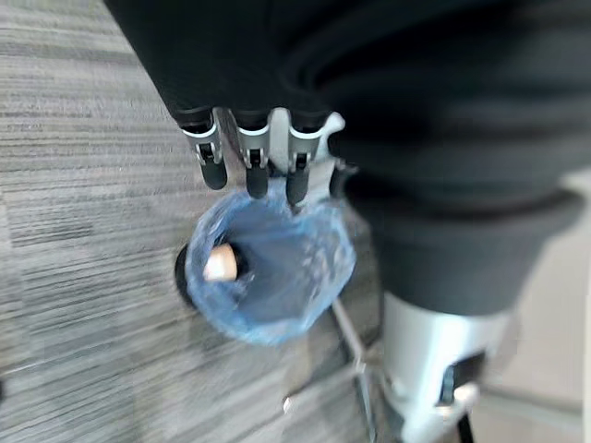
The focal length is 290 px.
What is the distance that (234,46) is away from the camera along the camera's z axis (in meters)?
0.07

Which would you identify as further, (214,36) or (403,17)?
(214,36)

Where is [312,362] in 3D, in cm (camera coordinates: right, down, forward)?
(2.5, 29.6, 69.0)

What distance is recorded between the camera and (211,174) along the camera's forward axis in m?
0.18

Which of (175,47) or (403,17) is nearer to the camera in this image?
(403,17)

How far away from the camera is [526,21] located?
0.04 m

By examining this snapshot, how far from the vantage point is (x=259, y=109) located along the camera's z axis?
94 mm

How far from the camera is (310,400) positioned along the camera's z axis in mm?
681

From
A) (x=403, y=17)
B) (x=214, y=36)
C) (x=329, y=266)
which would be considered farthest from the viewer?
(x=329, y=266)

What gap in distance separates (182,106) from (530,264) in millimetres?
117

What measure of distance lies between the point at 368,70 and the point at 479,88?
0.02m

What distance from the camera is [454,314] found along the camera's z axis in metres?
0.07

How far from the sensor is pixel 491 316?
7.2 centimetres

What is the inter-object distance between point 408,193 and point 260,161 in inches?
5.01

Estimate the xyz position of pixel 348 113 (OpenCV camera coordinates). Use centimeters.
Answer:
(1.0, -2.7, 6.3)

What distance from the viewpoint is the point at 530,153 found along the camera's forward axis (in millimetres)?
48

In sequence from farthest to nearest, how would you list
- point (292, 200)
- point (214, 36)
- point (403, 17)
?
point (292, 200), point (214, 36), point (403, 17)

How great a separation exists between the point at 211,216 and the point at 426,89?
1.491 ft

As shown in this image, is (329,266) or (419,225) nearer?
(419,225)

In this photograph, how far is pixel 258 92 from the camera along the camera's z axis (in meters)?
0.09

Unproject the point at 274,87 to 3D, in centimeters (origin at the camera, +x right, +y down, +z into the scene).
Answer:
(-0.8, -4.2, 8.0)

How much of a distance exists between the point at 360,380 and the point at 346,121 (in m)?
0.79

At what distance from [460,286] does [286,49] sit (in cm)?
6.7
